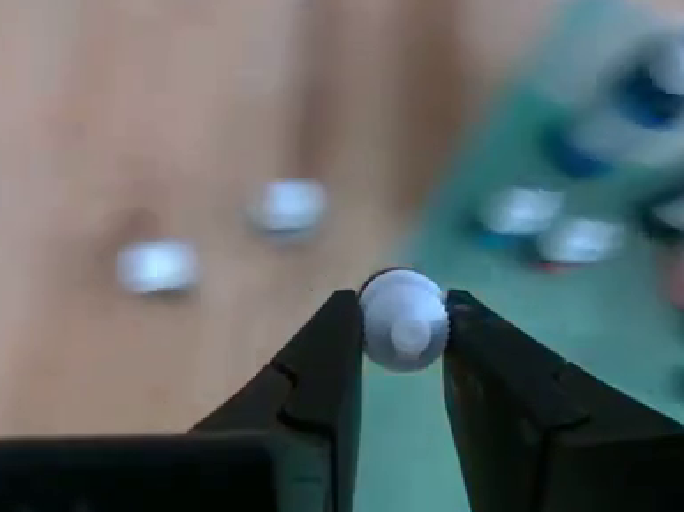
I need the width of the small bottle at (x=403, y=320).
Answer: roughly 0.014 metres
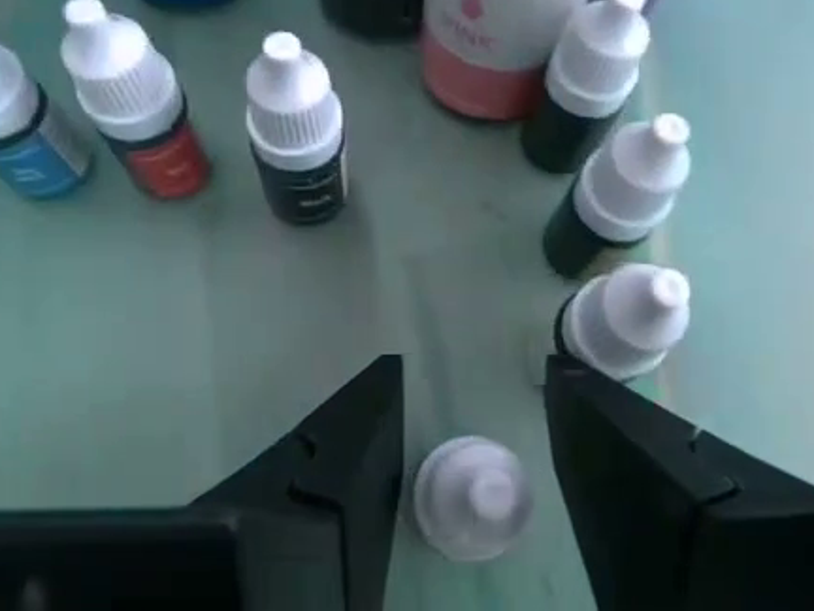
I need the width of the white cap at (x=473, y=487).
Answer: roughly 0.020 metres
